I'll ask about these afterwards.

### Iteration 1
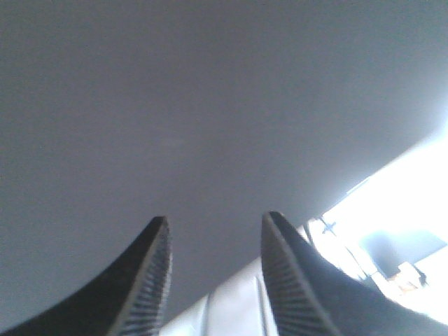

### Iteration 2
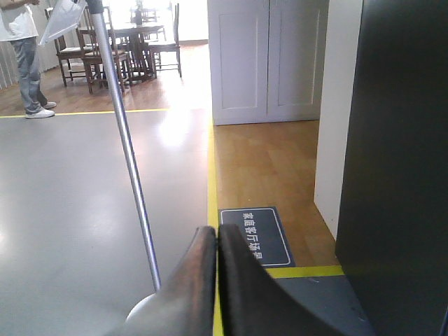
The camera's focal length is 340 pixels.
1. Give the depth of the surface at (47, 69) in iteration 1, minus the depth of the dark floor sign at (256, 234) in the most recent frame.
-1.412 metres.
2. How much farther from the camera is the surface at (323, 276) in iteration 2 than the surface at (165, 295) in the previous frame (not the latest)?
1.253 metres.
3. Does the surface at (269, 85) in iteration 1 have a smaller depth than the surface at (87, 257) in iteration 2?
Yes.
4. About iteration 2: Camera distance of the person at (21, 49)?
3.315 metres.
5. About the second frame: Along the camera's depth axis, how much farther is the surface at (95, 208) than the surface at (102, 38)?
1.214 metres.
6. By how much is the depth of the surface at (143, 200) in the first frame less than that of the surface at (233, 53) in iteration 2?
2.544 metres.
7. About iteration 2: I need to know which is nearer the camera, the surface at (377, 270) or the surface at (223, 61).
The surface at (377, 270).
